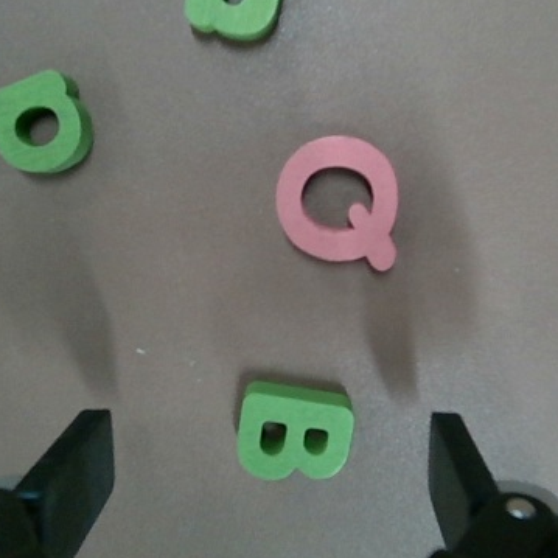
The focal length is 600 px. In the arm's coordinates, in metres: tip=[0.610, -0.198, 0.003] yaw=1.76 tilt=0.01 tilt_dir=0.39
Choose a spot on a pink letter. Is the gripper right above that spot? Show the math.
Pink letter: at (367, 240)
Where the gripper would land: (270, 449)
Offset right in the image ≈ 0.027 m
Offset up in the image ≈ 0.058 m
Image right, in the arm's axes = (cos(yaw), sin(yaw)) = (cos(1.76), sin(1.76)) = (-0.188, 0.982)
Image up, in the arm's axes = (-sin(yaw), cos(yaw)) = (-0.982, -0.188)
Move = offset right × image right + offset up × image up = 0.027 × (-0.188, 0.982) + 0.058 × (-0.982, -0.188) = (-0.062, 0.016) m
Goal = tip + move = (0.610, -0.198) + (-0.062, 0.016) = (0.548, -0.182) m
Length of the move = √((-0.062)² + 0.016²) = 0.064 m
Lined up (within 0.02 m)? 0.064 ≥ 0.02, so no
